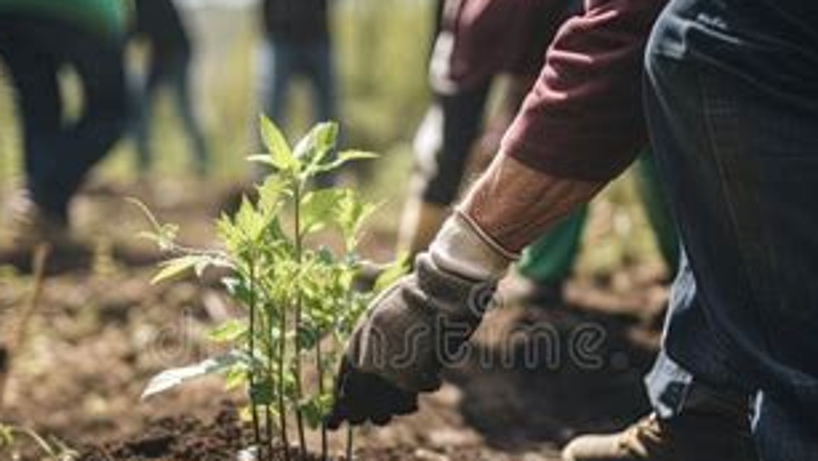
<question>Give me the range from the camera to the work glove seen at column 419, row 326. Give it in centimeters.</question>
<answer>Roughly 112.1 cm from the viewpoint.</answer>
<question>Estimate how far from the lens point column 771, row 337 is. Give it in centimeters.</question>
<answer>I'd estimate 97.5 cm.</answer>
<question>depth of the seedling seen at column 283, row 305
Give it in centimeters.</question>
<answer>That's 106.2 cm.</answer>
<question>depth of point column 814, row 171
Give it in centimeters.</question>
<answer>It's about 95.0 cm away.</answer>
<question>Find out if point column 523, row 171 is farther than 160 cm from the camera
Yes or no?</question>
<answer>no</answer>
